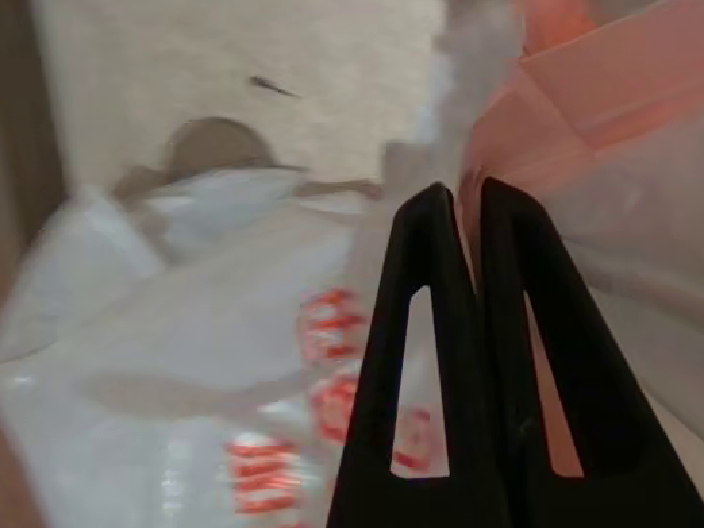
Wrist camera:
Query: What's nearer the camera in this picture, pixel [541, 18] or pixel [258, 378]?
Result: Pixel [258, 378] is in front.
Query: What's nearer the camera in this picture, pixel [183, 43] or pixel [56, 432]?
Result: Pixel [56, 432] is in front.
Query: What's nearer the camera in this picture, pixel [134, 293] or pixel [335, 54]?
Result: Pixel [134, 293] is in front.
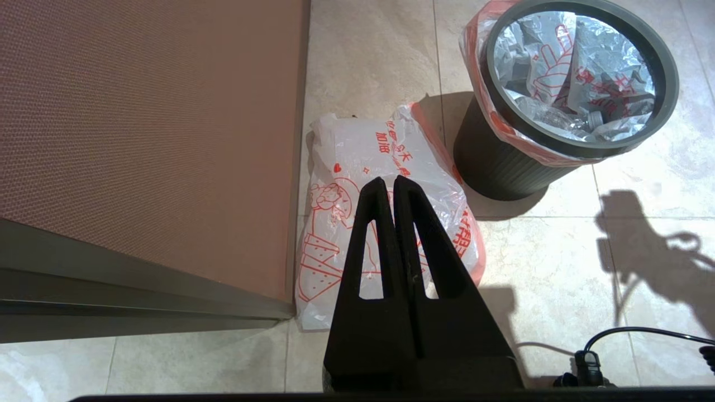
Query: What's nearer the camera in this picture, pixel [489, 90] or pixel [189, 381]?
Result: Pixel [489, 90] is in front.
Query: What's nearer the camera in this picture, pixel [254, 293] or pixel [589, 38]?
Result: Pixel [254, 293] is in front.
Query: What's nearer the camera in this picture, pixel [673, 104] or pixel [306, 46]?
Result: Pixel [673, 104] is in front.
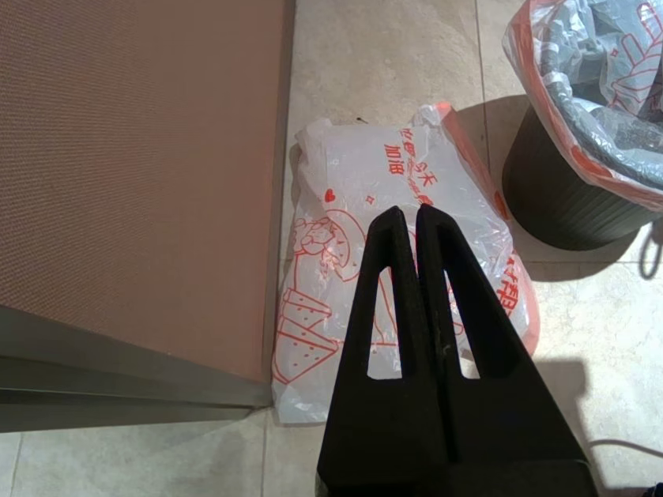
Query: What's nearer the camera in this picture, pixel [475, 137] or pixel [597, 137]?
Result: Pixel [597, 137] is in front.
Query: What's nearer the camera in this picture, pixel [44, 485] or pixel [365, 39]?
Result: Pixel [44, 485] is in front.
